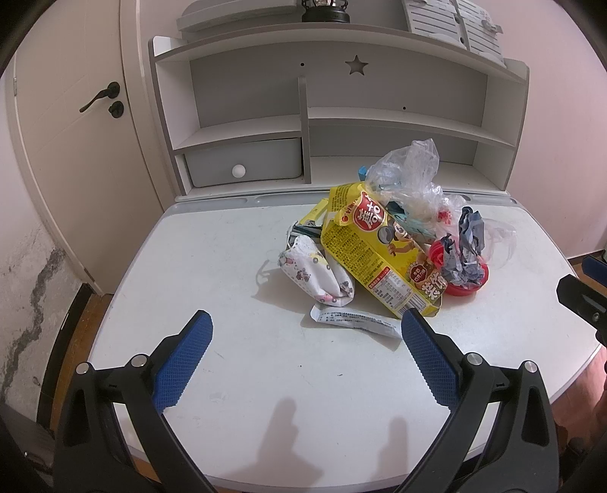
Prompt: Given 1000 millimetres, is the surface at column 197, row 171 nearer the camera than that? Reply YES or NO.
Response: YES

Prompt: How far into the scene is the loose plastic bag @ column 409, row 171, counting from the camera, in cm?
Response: 21.4 centimetres

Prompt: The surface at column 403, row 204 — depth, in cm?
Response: 23.8 centimetres

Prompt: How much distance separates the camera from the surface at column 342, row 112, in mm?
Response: 384 millimetres

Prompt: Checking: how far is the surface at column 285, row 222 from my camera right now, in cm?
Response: 33.4 centimetres

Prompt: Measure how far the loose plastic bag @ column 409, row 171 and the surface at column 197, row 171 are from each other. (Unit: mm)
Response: 381 millimetres

